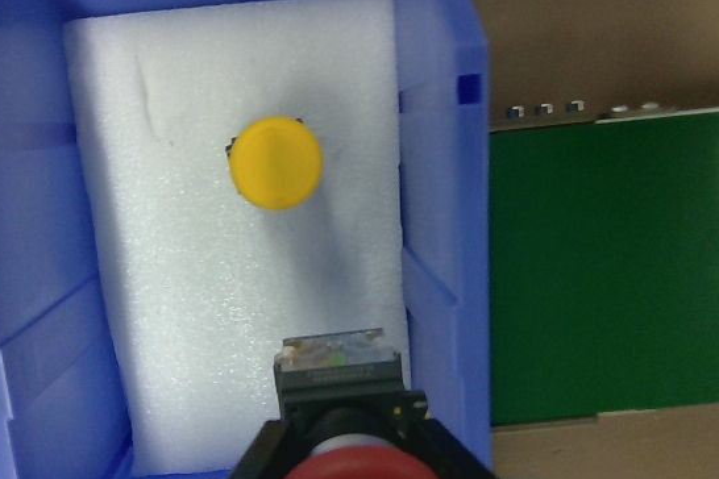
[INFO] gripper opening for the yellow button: 0.038 metres.
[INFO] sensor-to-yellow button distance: 0.250 metres.
